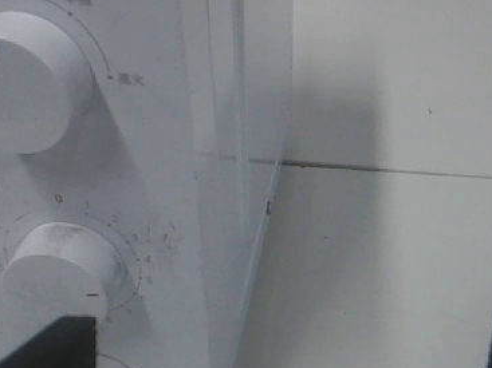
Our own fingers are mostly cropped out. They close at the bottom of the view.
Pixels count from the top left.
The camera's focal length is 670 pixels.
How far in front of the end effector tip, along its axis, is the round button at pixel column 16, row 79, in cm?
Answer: It's 8.4 cm.
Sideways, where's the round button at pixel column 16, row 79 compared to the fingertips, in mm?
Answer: Roughly 74 mm left.
